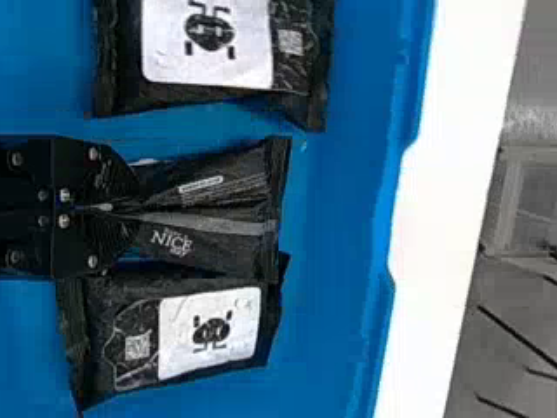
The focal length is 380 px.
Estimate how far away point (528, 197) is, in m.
1.676
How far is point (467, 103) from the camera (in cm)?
32.7
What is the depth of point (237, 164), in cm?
21.3
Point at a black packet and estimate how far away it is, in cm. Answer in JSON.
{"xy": [131, 91], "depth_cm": 19.0}
